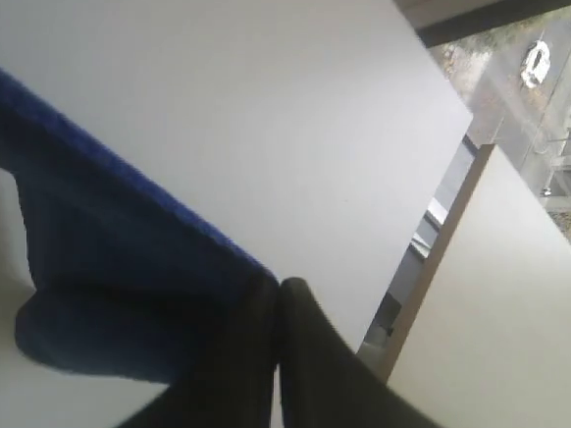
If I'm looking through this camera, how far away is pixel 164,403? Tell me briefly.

In camera coordinates, pixel 164,403 has a depth of 2.7 in.

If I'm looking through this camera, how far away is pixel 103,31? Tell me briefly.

In camera coordinates, pixel 103,31 has a depth of 15.2 in.

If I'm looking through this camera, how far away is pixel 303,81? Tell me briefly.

In camera coordinates, pixel 303,81 has a depth of 19.8 in.

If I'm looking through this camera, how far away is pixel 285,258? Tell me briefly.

In camera coordinates, pixel 285,258 has a depth of 19.5 in.

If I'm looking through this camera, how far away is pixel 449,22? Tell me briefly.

In camera coordinates, pixel 449,22 has a depth of 39.3 in.

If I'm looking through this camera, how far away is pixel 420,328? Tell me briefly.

In camera coordinates, pixel 420,328 has a depth of 24.8 in.

